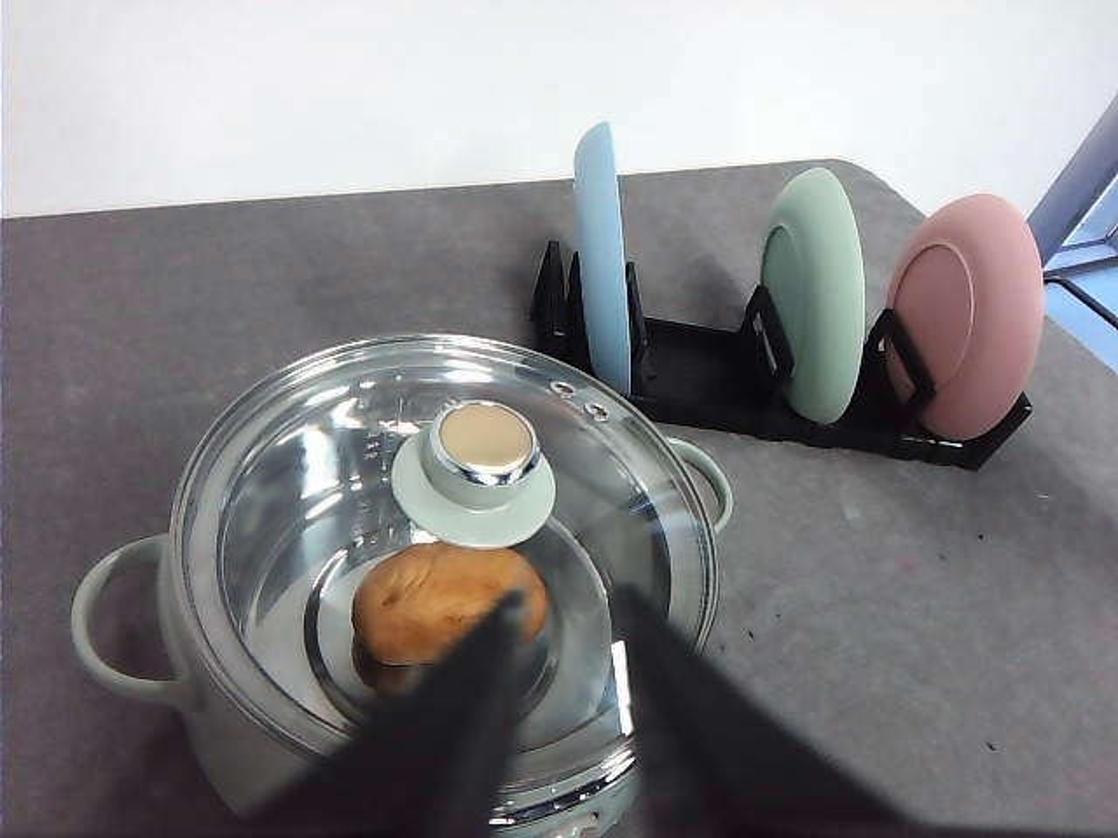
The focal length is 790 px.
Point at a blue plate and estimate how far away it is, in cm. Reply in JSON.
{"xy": [596, 173], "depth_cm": 51.0}
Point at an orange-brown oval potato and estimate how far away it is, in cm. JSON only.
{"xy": [421, 601], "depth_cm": 37.6}
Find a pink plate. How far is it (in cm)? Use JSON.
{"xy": [968, 283], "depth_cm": 59.9}
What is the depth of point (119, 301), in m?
0.596
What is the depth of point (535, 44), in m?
0.753
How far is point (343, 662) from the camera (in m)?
0.409
